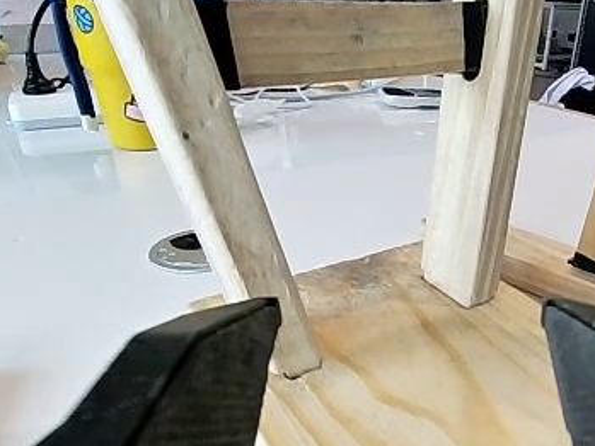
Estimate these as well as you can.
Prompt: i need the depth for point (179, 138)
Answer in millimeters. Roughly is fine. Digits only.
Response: 152

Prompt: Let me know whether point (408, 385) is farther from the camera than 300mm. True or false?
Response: false

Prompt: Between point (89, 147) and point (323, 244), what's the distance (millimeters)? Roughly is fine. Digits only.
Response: 330

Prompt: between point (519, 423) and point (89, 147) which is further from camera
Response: point (89, 147)

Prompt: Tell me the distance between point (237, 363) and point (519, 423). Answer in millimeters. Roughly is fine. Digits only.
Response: 110

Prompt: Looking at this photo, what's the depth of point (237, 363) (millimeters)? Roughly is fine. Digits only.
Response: 83

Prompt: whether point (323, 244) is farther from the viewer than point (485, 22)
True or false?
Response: true

